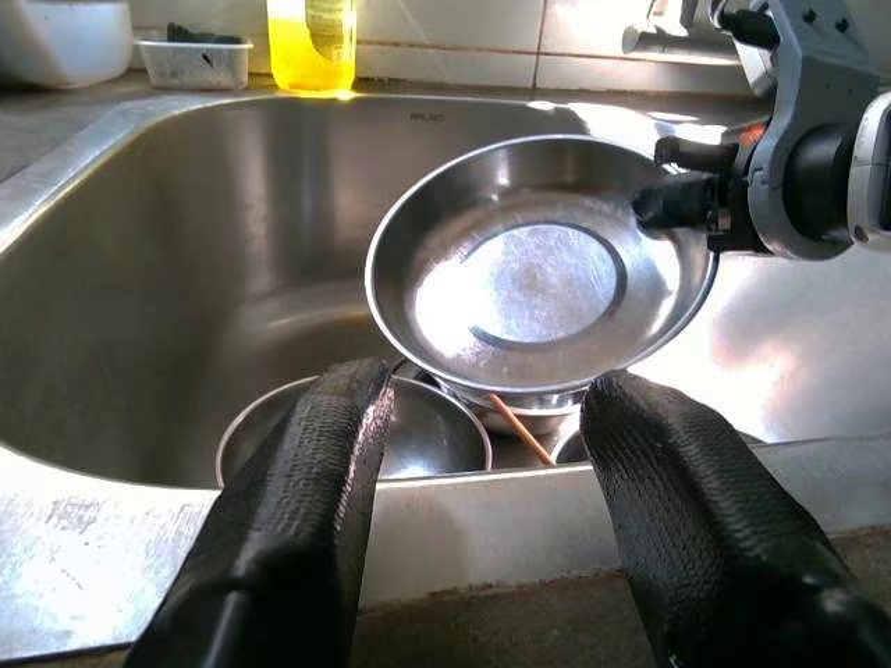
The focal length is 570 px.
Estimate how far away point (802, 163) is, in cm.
21.3
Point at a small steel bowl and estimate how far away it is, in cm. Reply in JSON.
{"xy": [435, 439], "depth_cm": 32.6}
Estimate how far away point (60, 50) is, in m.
0.392
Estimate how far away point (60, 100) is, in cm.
38.5
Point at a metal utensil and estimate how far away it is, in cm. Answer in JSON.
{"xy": [515, 277], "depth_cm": 30.9}
